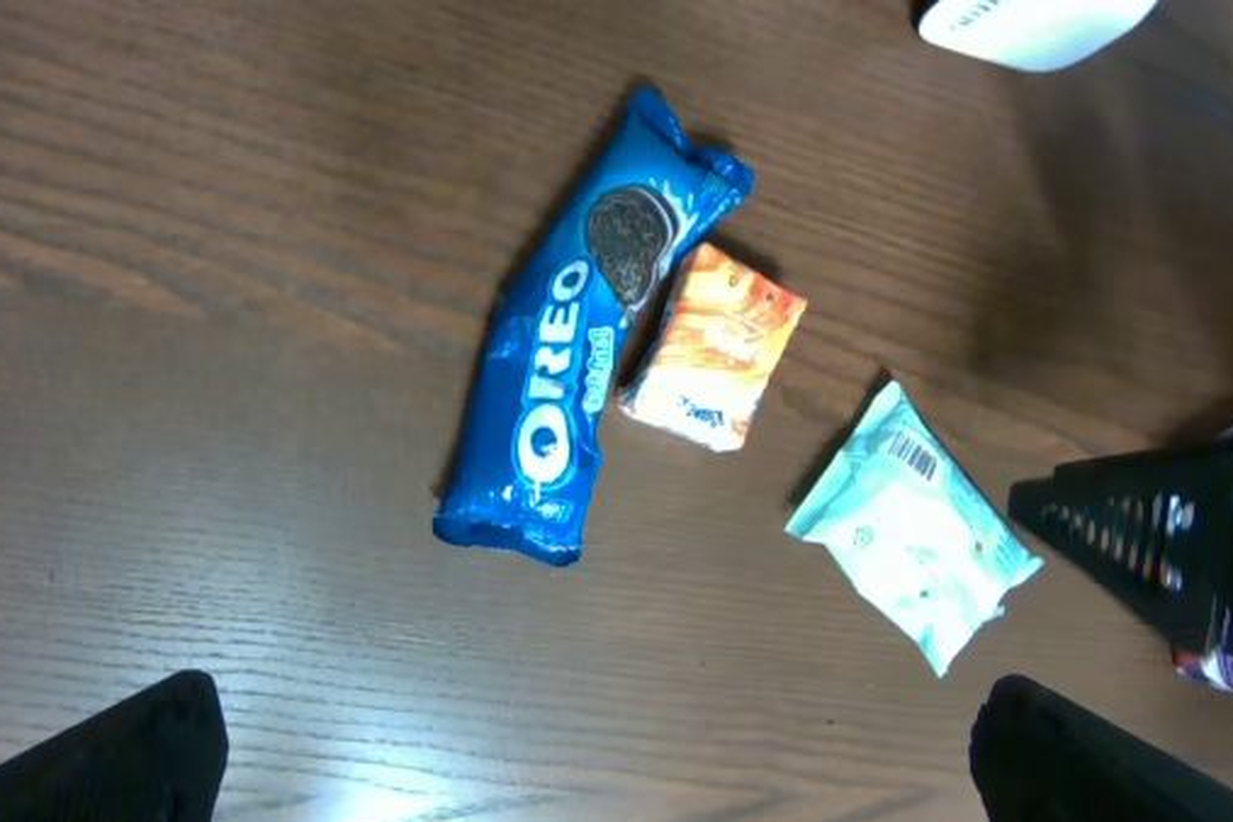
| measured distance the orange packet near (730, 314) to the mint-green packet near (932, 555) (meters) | 0.171 |
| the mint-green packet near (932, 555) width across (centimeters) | 8.0 |
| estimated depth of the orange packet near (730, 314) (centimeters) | 31.5 |
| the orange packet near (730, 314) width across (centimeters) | 4.8 |
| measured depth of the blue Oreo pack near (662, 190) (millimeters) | 305 |
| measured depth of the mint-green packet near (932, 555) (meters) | 0.388 |
